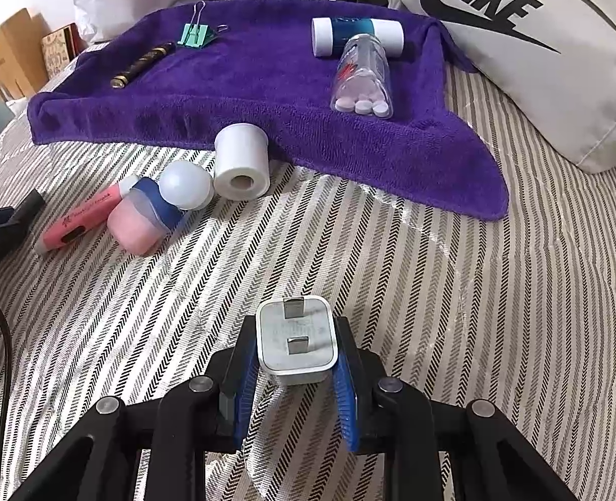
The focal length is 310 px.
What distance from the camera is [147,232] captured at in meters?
0.137

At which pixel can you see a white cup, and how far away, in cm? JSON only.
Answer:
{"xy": [240, 162], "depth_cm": 14.1}

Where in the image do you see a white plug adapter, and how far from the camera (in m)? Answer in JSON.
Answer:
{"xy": [296, 341], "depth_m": 0.098}

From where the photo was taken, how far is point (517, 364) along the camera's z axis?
11.5 cm

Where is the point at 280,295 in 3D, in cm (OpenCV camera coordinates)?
(-1.2, 2.0, 13.6)

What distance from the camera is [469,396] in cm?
11.0

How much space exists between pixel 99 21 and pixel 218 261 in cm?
45.6

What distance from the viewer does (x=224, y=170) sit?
0.462ft

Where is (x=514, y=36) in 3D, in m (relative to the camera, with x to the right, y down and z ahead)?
(0.161, -0.163, 0.155)

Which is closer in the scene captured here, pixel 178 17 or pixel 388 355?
pixel 388 355

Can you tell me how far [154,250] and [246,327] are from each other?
0.078 metres

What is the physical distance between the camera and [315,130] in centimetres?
14.5

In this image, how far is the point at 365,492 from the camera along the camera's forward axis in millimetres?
93

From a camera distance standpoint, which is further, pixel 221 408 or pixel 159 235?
pixel 159 235

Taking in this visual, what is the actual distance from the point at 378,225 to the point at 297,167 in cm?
5.7

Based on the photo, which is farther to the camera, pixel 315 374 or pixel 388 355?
pixel 388 355

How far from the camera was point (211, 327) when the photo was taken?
12.9cm

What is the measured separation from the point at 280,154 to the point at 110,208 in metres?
0.106

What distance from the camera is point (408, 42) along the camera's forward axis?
0.751ft
